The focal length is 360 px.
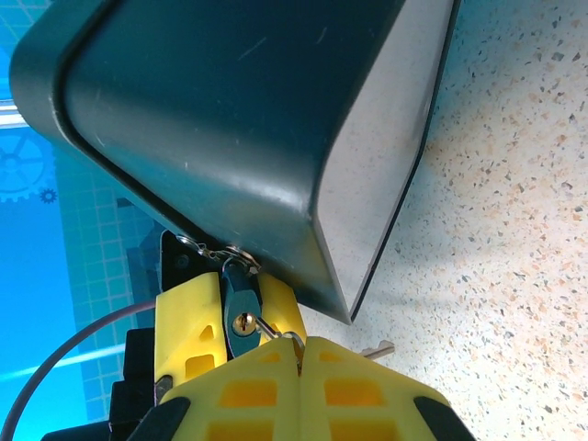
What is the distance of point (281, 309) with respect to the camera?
0.135 m

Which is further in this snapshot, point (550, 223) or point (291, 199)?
point (550, 223)

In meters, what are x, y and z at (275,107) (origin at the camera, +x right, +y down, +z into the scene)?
(-0.004, -0.023, 0.073)

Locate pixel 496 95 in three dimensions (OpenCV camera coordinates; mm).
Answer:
(97, -63, 173)

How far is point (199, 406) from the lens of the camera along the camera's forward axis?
0.061 metres

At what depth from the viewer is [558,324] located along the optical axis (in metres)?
0.161

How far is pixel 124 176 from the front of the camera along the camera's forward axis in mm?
108

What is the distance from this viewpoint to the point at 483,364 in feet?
0.693

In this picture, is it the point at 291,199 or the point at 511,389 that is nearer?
the point at 291,199

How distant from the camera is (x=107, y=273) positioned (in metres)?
0.719

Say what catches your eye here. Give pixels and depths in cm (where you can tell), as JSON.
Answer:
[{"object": "small blue padlock", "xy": [241, 301], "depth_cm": 12.0}, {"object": "thin grey metal key", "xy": [265, 326], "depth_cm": 12.3}, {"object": "thin wire ring", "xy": [241, 254]}]

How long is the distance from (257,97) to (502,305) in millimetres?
180

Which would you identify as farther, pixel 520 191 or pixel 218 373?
pixel 520 191

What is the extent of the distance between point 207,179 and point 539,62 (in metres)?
0.151

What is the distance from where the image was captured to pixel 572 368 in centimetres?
15.8

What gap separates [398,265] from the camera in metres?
0.287

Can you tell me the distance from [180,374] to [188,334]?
0.015m

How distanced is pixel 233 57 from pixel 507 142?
148 mm
